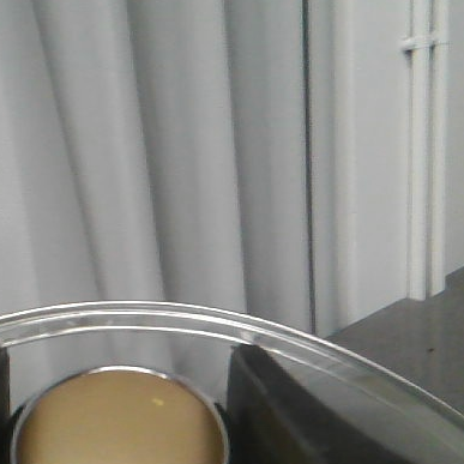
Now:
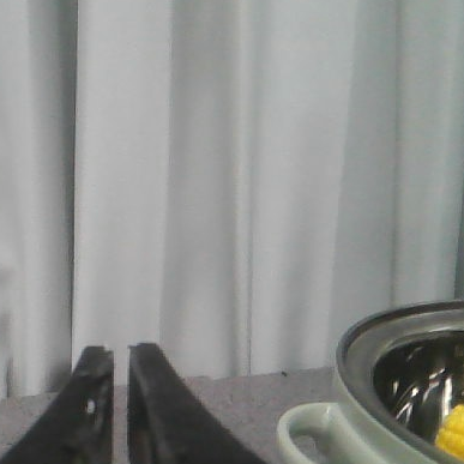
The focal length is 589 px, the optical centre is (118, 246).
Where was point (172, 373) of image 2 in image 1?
on the gripper
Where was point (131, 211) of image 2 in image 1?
out of view
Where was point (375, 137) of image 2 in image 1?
[63, 230]
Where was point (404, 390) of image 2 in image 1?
out of view
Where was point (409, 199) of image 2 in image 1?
[112, 273]
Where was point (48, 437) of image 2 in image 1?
on the gripper
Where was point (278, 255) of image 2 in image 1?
out of view
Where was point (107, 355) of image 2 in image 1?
on the gripper
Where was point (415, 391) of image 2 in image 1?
out of view
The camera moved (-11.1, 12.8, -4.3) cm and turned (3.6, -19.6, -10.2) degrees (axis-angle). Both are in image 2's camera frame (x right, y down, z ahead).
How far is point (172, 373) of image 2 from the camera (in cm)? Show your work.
Same point in image 1: it moves with the camera, so can't triangulate
Depth ≈ 9.8 cm
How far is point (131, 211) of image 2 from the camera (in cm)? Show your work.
Same point in image 1: out of view, so can't triangulate
Depth ≈ 54.1 cm
